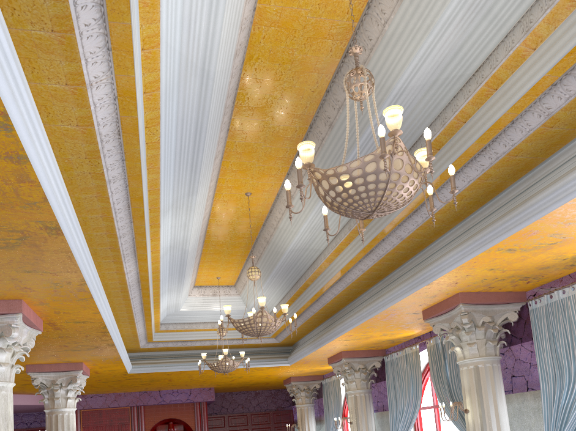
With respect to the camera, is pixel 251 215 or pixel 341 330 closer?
pixel 251 215

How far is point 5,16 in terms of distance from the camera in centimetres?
310

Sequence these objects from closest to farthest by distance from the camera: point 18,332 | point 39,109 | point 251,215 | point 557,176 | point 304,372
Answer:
point 39,109 < point 557,176 < point 18,332 < point 251,215 < point 304,372

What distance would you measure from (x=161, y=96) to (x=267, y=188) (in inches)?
127

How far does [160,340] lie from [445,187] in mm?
8408

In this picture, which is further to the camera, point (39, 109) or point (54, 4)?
point (39, 109)

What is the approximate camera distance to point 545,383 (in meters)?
6.65

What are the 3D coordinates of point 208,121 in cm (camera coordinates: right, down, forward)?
(-74, -83, 528)

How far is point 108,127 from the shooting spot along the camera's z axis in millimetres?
4134

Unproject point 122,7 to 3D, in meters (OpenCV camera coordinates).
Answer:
(-0.90, -1.08, 3.25)

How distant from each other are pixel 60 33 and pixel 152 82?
0.96 meters

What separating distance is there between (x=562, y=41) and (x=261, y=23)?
233cm

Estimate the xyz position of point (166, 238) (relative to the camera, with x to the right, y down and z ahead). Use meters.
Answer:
(-1.70, 0.32, 7.49)

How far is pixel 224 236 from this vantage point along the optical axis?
9.21 m

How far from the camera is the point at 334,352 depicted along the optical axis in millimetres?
11435

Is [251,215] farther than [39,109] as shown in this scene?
Yes

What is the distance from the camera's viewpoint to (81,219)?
5.38 meters

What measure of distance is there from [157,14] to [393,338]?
808 centimetres

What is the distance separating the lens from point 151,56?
3.92 m

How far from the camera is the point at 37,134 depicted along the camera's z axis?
3188 millimetres

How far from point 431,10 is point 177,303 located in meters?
8.19

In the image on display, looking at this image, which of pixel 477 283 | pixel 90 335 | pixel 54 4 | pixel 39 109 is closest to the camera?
pixel 54 4

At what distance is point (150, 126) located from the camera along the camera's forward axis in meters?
4.61
